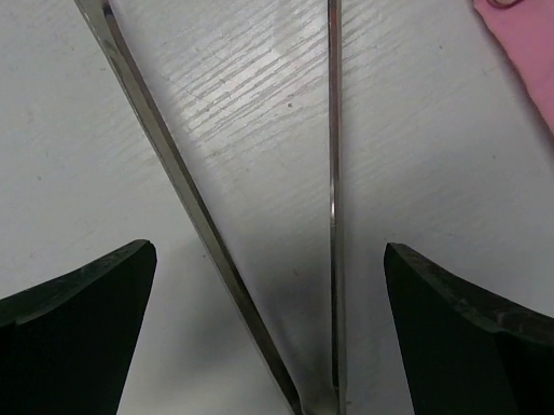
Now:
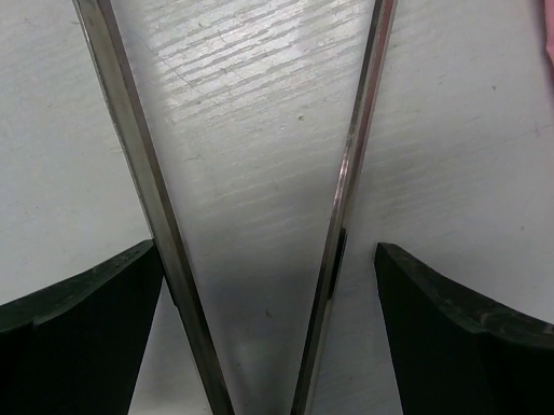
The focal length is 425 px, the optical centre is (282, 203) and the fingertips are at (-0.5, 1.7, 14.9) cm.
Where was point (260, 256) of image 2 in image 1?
[280, 226]
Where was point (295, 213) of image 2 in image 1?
[301, 183]
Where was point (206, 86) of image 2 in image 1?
[211, 96]
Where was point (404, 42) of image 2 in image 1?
[359, 27]
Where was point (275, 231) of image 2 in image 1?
[287, 201]
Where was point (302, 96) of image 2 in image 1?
[287, 87]
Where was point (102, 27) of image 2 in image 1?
[125, 66]
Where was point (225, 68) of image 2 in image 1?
[223, 78]
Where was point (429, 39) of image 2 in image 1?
[379, 20]
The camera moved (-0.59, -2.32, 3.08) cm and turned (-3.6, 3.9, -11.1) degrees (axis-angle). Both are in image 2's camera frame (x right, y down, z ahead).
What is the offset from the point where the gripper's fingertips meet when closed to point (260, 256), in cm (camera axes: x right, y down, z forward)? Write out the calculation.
In image 1: (280, 226)
Lens distortion: small
Corrected for the turn = (280, 226) rotated by (3.6, -3.9, 11.1) degrees = (249, 196)
Disparity in y = 196 - 256 = -60 px
Pixels from centre = 196 - 203 = -7 px
Depth = (focal length * move down - pixels from centre * move ahead) / disparity = (425 * (-2.32) - (-7) * 3.08) / (-60) = (-986 - (-21.56)) / (-60) = -964.44 / (-60) = 16.1 cm
Right of the camera = (x - centre x) * depth / focal length = (260 - 282) * 16.1 / 425 = -0.8 cm
Down from the camera = (y - centre y) * depth / focal length = (256 - 203) * 16.1 / 425 = 2.0 cm
Offset = (right, down, depth) - fingertips = (-0.8, 2.0, 16.1) - (-0.5, 1.7, 14.9) = (-0.3, 0.3, 1.2) cm
If I closed now, would that point be between the fingertips? maybe
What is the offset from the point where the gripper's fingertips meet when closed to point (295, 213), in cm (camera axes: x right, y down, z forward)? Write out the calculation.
In image 1: (301, 183)
Lens distortion: small
Corrected for the turn = (301, 183) rotated by (3.6, -3.9, 11.1) degrees = (278, 158)
Disparity in y = 158 - 213 = -55 px
Pixels from centre = 158 - 203 = -45 px
Depth = (focal length * move down - pixels from centre * move ahead) / disparity = (425 * (-2.32) - (-45) * 3.08) / (-55) = (-986 - (-138.6)) / (-55) = -847.4 / (-55) = 15.4 cm
Right of the camera = (x - centre x) * depth / focal length = (295 - 282) * 15.4 / 425 = 0.5 cm
Down from the camera = (y - centre y) * depth / focal length = (213 - 203) * 15.4 / 425 = 0.4 cm
Offset = (right, down, depth) - fingertips = (0.5, 0.4, 15.4) - (-0.5, 1.7, 14.9) = (1.0, -1.3, 0.5) cm
If I closed now, would that point be between the fingertips? maybe
